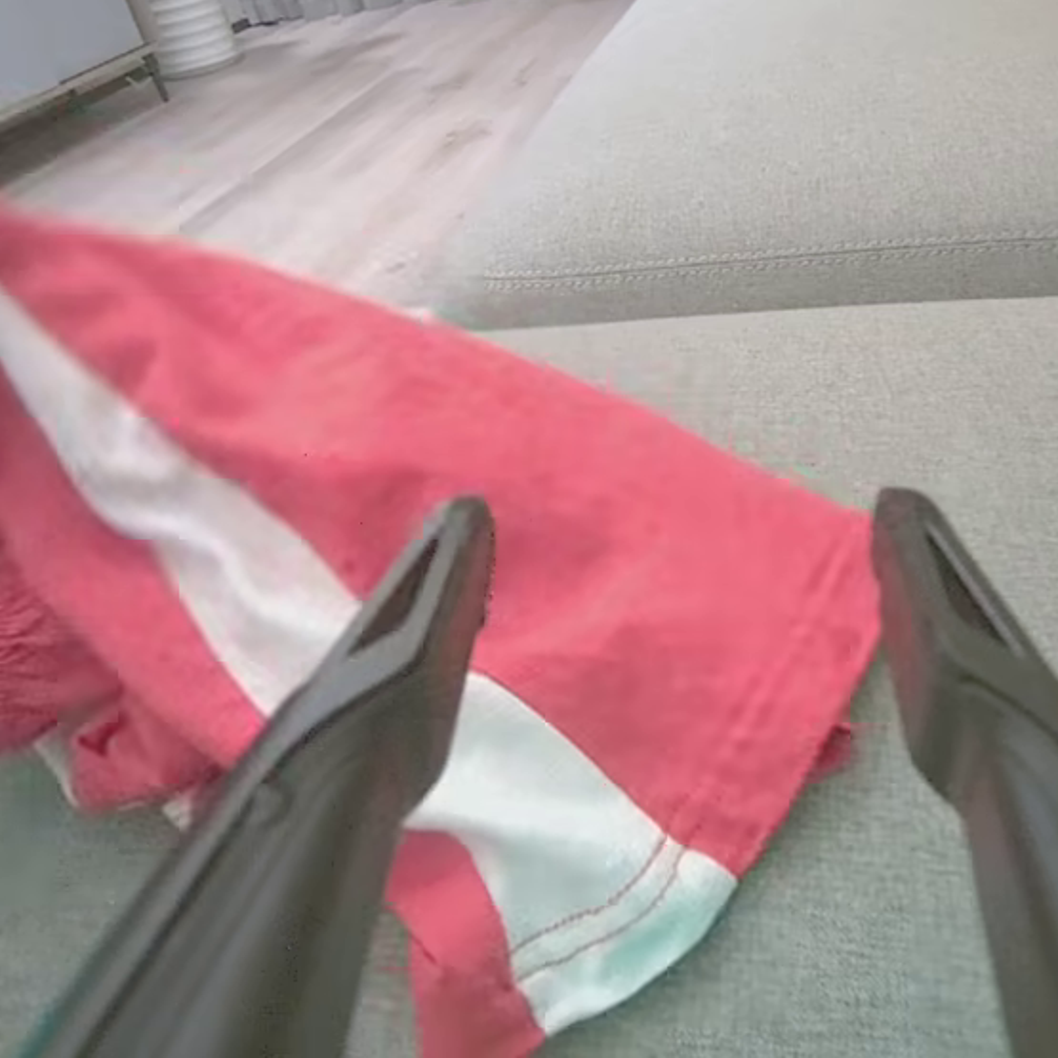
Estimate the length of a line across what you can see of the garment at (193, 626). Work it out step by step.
True span: about 13.1 cm
Edges: (108, 806), (350, 299)
Span in pixels = sqrt((350 - 108)^2 + (806 - 299)^2) = 562 px
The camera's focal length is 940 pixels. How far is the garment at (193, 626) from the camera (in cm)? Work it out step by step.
Depth = focal length * true span / span in pixels = 940 * 13.1 / 562 = 21.9 cm
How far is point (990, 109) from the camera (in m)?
0.609
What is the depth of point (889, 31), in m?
0.786
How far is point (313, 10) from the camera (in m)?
3.554
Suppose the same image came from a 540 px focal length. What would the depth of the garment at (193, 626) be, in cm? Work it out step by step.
Depth = focal length * true span / span in pixels = 540 * 13.1 / 562 = 12.6 cm
